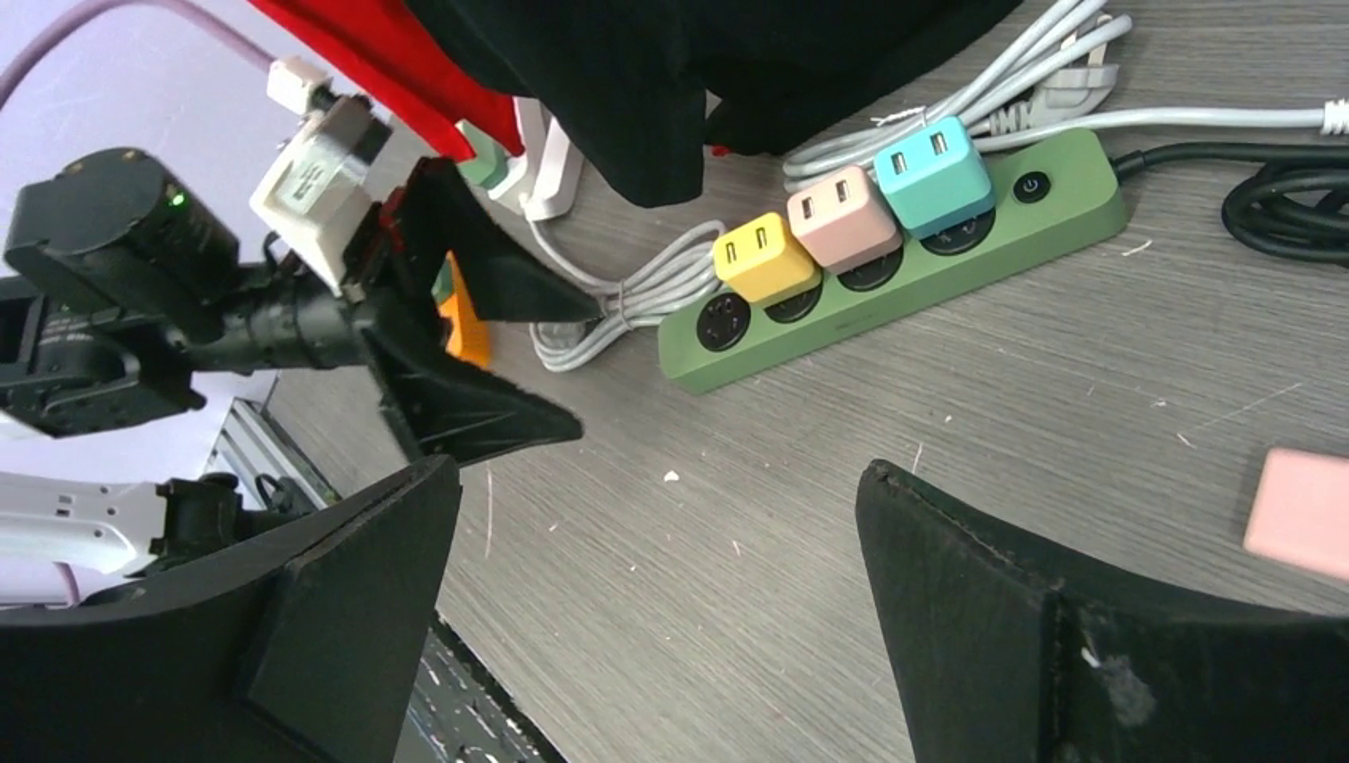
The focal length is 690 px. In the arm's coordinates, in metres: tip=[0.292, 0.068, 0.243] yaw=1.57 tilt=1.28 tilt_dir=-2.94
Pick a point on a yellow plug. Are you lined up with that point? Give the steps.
Yellow plug: at (765, 266)
Going straight down, the gripper lands at: (934, 561)
Gap right in the picture ~ -0.044 m
Gap up in the picture ~ 0.139 m
Picture right, in the arm's axes = (cos(yaw), sin(yaw)) = (cos(1.57), sin(1.57)) = (0.001, 1.000)
Picture up, in the arm's axes = (-sin(yaw), cos(yaw)) = (-1.000, 0.001)
Move = gap right * picture right + gap up * picture up = -0.044 * (0.001, 1.000) + 0.139 * (-1.000, 0.001) = (-0.139, -0.044) m
Target = tip + move = (0.292, 0.068) + (-0.139, -0.044) = (0.153, 0.024) m
Distance to move = sqrt((-0.139)**2 + (-0.044)**2) = 0.146 m
Lined up (within 0.02 m)? 0.146 >= 0.02, so no
